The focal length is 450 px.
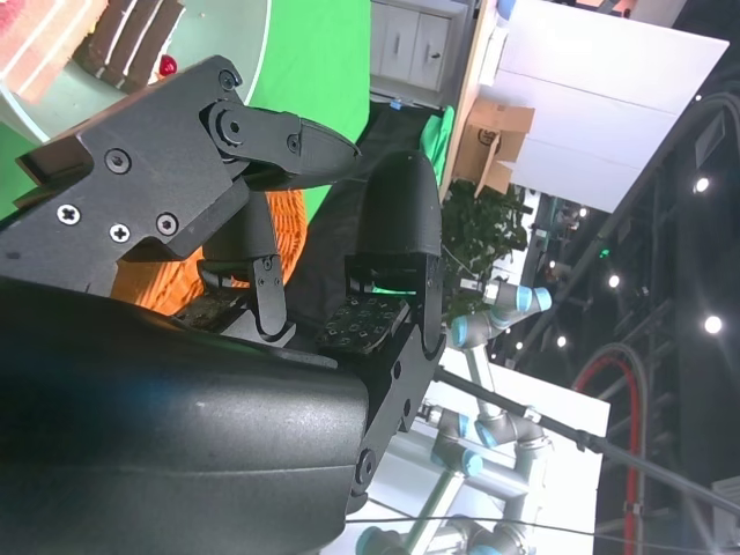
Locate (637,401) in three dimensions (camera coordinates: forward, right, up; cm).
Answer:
(437.4, 256.7, -123.9)

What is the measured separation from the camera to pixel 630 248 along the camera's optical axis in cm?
535.1

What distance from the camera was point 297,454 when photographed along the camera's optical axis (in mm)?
86

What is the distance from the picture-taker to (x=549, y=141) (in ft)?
8.299

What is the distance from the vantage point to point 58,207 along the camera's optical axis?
8.0 centimetres

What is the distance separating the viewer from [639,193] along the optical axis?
516.0 cm

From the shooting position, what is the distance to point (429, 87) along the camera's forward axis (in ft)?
7.283

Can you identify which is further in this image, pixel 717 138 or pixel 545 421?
pixel 717 138

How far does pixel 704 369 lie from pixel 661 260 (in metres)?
1.436

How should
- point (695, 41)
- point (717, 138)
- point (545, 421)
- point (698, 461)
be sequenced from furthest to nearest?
point (717, 138) > point (698, 461) > point (695, 41) > point (545, 421)

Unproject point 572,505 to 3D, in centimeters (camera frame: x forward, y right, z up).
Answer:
(186.6, 82.4, -96.6)

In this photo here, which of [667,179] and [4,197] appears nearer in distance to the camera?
[4,197]

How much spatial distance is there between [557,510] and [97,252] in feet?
7.172

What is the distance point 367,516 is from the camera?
71.94 inches

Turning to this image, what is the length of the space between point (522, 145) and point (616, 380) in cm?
366.9

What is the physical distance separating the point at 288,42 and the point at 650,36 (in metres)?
2.118

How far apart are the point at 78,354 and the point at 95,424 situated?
0.036ft

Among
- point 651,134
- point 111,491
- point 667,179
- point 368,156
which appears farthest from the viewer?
point 667,179

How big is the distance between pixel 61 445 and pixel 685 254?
198.98 inches

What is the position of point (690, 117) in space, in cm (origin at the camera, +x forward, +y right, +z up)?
(438.2, 310.3, 156.9)

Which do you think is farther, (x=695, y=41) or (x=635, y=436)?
(x=635, y=436)

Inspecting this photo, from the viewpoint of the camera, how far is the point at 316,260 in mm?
1073

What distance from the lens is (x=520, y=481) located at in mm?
1634
